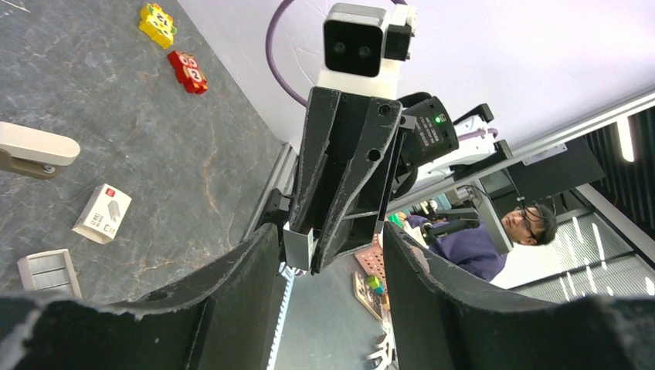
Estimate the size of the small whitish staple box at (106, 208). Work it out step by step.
Actual span ≈ 5.5 cm
Opposite edges: (89, 239), (118, 189)
Span in pixels = √((118 − 89)² + (239 − 189)²) = 58 px
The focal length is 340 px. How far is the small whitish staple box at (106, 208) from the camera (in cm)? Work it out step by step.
Distance = focal length × actual span / span in pixels = 340 × 5.5 / 58 = 32.2 cm
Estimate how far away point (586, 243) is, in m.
3.867
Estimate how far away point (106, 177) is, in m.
0.359
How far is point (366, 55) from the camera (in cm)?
23.2
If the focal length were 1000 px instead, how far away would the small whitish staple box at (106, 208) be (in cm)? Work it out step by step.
Distance = focal length × actual span / span in pixels = 1000 × 5.5 / 58 = 94.8 cm
